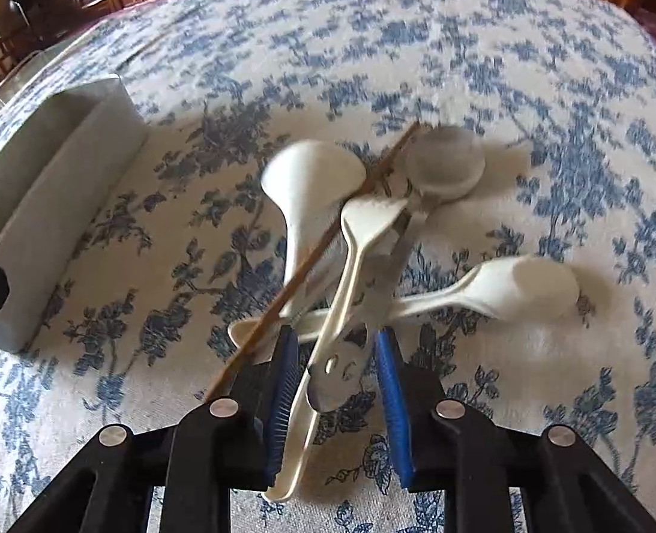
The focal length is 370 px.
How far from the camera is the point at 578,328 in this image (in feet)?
0.44

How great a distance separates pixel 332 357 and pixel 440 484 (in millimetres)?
69

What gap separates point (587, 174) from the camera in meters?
0.18

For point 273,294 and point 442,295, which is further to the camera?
point 273,294

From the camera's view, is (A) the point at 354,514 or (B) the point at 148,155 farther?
(B) the point at 148,155

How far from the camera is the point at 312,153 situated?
0.581ft

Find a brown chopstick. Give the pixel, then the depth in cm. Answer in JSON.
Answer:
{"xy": [308, 264], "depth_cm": 16.1}

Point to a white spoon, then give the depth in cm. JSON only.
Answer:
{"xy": [525, 287], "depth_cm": 13.0}

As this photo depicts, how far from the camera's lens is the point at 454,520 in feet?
0.16

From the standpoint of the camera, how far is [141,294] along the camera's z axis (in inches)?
6.98

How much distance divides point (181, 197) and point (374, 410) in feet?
0.54

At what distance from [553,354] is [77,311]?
9.56 inches

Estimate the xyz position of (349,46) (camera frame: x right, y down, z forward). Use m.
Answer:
(0.018, -0.195, 0.287)

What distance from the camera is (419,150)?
0.19 meters

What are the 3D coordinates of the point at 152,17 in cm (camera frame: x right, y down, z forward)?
(-31.8, -43.7, 49.2)

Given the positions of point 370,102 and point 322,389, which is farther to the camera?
point 370,102

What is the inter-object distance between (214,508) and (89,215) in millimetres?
225

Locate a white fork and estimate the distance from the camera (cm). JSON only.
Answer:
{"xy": [369, 221], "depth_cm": 15.2}

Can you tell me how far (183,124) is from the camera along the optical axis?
256 mm

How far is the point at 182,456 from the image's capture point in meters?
0.06

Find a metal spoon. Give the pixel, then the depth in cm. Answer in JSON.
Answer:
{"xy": [444, 170], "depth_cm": 18.0}

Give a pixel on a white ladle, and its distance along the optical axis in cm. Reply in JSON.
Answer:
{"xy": [306, 185], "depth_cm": 16.8}
